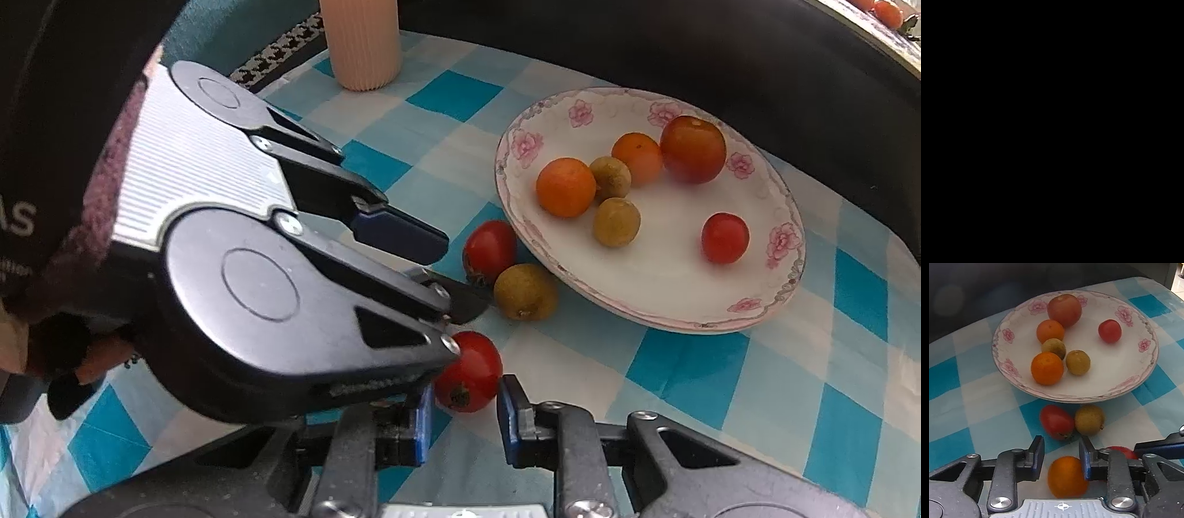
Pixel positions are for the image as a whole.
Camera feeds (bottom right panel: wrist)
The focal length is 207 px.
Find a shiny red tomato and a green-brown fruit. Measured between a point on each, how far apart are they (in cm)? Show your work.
Shiny red tomato: at (1056, 421), depth ≈ 17.1 cm
Green-brown fruit: at (1088, 419), depth ≈ 16.9 cm
Offset in the image plane ≈ 2.7 cm
Depth offset = 17.1 - 16.9 = 0.2 cm
Distance = √(offset in the image plane² + depth offset²) = √(2.7² + 0.2²) = 2.7 cm
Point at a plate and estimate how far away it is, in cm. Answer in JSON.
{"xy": [1142, 378], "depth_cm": 17.7}
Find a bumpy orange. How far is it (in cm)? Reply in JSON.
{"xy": [1066, 477], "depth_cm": 13.0}
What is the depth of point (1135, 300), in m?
0.303
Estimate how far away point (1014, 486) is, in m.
0.071
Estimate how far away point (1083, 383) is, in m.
0.209
